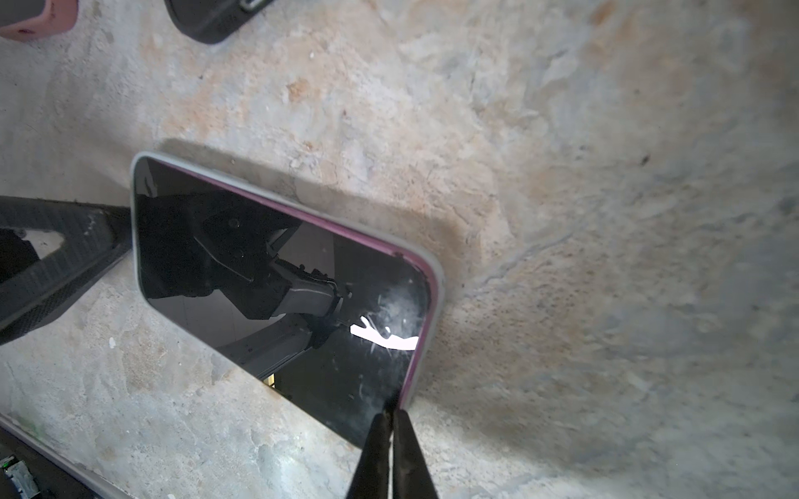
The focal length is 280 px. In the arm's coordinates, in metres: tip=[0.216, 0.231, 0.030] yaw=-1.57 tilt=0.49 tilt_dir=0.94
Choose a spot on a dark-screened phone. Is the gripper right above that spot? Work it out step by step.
Dark-screened phone: at (241, 267)
Where the gripper would land: (401, 395)
Offset right in the image ≈ -0.064 m
Offset up in the image ≈ 0.047 m
Image right, in the arm's axes = (cos(yaw), sin(yaw)) = (cos(-1.57), sin(-1.57)) = (0.001, -1.000)
Image up, in the arm's axes = (-sin(yaw), cos(yaw)) = (1.000, 0.001)
Move = offset right · image right + offset up · image up = -0.064 · (0.001, -1.000) + 0.047 · (1.000, 0.001) = (0.047, 0.064) m
Target = tip + move = (0.216, 0.231) + (0.047, 0.064) = (0.263, 0.295) m
Distance to move = √(0.047² + 0.064²) = 0.079 m
Lined up (within 0.02 m)? 0.079 ≥ 0.02, so no
